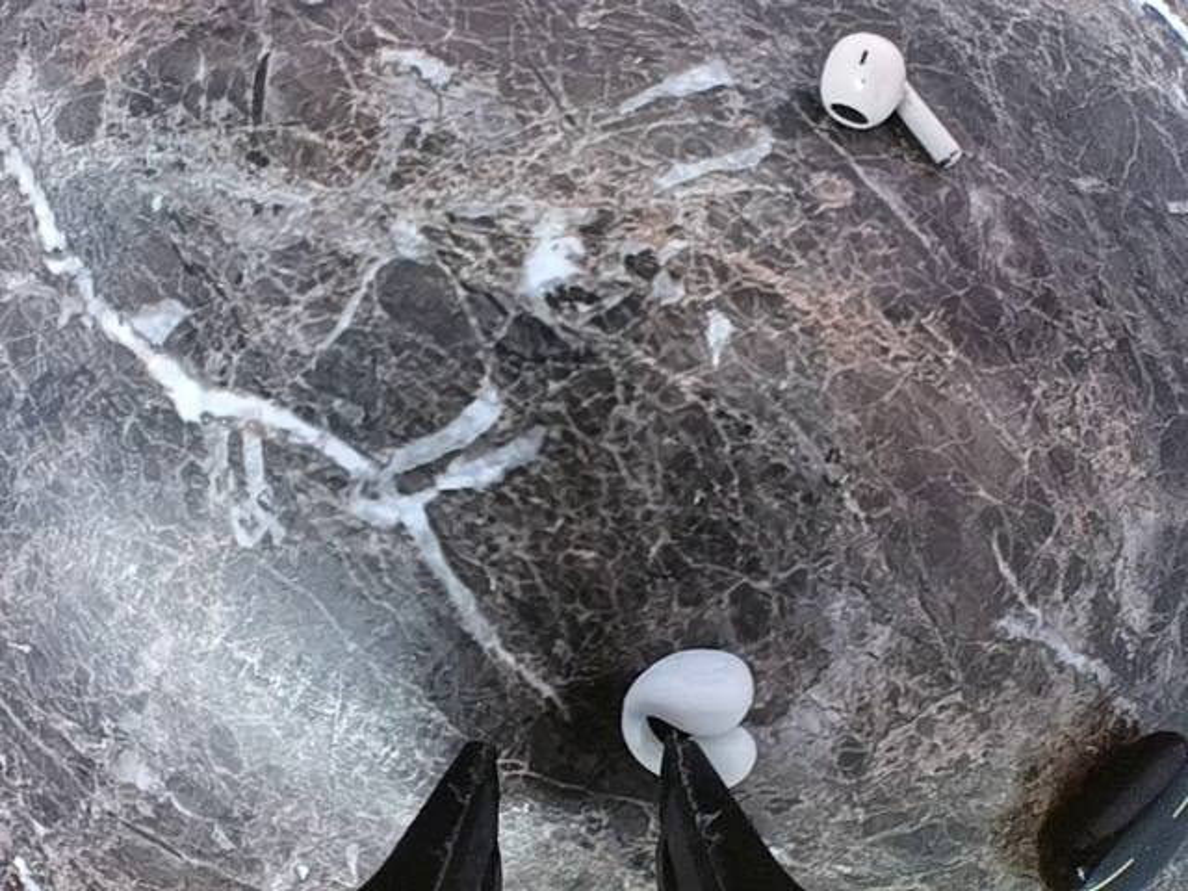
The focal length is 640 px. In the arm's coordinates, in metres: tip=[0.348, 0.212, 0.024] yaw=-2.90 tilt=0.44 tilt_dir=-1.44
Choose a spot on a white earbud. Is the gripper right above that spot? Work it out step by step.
White earbud: pixel (698, 691)
Where the gripper would land: (575, 738)
Offset right in the image ≈ 0.020 m
Offset up in the image ≈ 0.011 m
Image right, in the arm's axes = (cos(yaw), sin(yaw)) = (cos(-2.90), sin(-2.90)) = (-0.971, -0.239)
Image up, in the arm's axes = (-sin(yaw), cos(yaw)) = (0.239, -0.971)
Move = offset right × image right + offset up × image up = 0.020 × (-0.971, -0.239) + 0.011 × (0.239, -0.971) = (-0.017, -0.015) m
Target = tip + move = (0.348, 0.212) + (-0.017, -0.015) = (0.331, 0.197) m
Distance to move = √((-0.017)² + (-0.015)²) = 0.023 m
Lined up (within 0.02 m)? 0.023 ≥ 0.02, so no
